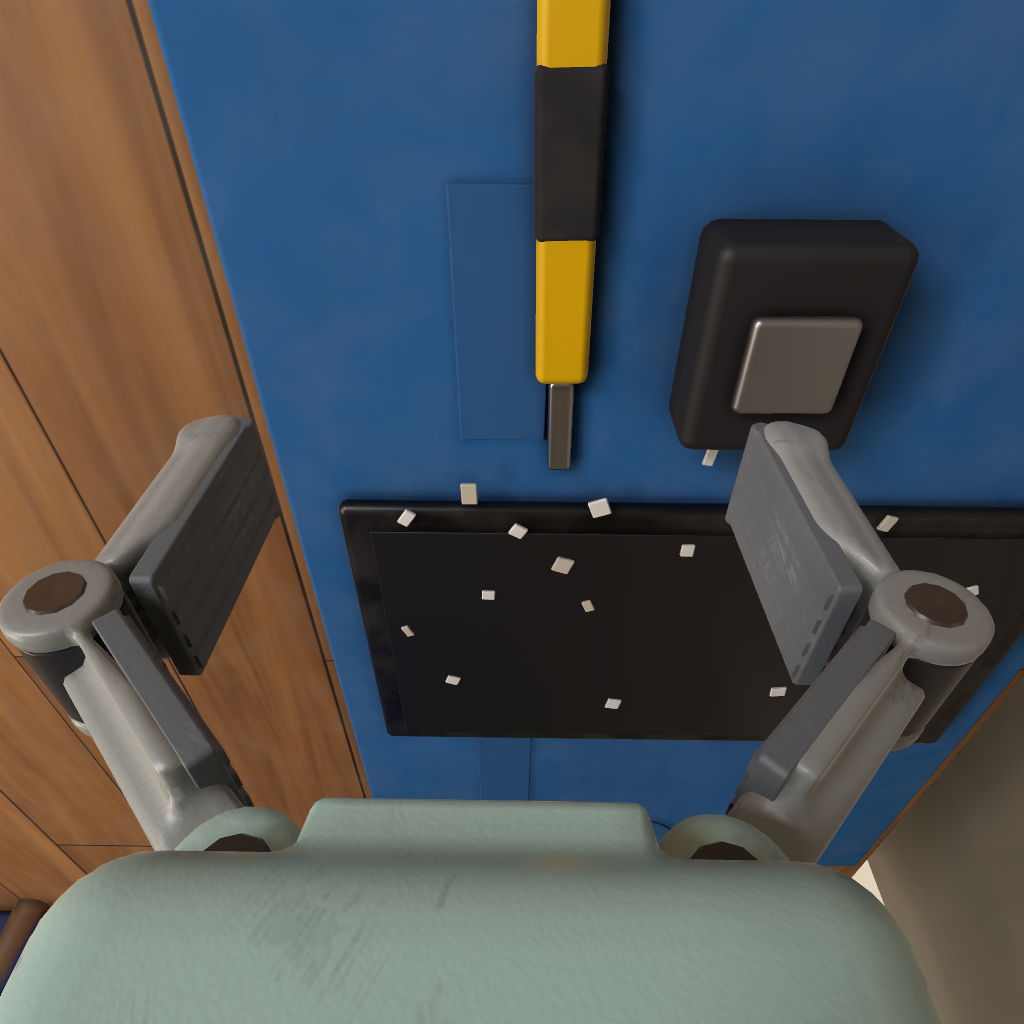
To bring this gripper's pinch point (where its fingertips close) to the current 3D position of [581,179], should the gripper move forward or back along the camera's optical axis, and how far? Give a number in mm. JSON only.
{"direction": "forward", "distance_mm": 150}

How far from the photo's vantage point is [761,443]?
123 mm

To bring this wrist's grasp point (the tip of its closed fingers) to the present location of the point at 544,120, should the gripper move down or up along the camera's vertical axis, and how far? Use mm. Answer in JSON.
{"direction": "up", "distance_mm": 152}

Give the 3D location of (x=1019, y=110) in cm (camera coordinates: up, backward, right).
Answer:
(17.1, -27.9, 21.6)

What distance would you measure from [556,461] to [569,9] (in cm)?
21.4

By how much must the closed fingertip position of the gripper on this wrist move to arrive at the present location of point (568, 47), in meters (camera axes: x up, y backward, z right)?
(0.172, -0.120, 0.024)

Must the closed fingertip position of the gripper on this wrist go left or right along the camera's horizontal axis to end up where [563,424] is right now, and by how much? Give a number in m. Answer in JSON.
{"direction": "right", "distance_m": 0.031}

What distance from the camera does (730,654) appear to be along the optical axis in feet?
1.630

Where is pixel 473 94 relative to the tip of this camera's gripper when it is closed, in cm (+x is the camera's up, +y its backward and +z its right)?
(16.7, -14.2, -1.4)

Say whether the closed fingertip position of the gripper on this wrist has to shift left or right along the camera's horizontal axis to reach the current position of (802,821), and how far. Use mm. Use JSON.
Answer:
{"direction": "right", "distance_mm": 35}

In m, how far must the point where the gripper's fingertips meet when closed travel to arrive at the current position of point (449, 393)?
0.245

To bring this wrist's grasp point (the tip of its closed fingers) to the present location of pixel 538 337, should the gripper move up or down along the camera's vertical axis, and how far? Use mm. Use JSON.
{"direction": "up", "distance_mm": 80}

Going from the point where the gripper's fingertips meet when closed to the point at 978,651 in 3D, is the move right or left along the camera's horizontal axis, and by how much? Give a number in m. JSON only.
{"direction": "right", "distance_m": 0.063}

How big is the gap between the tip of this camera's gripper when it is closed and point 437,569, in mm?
313

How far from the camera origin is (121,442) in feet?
1.333

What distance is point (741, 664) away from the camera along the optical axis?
1.656ft

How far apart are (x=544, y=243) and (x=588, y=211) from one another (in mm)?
24

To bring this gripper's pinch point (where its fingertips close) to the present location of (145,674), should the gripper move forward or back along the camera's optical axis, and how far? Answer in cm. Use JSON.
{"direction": "back", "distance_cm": 5.3}

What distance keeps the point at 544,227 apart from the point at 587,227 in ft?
0.064

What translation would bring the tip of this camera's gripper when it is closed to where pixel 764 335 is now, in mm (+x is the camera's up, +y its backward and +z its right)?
(71, -163, 117)
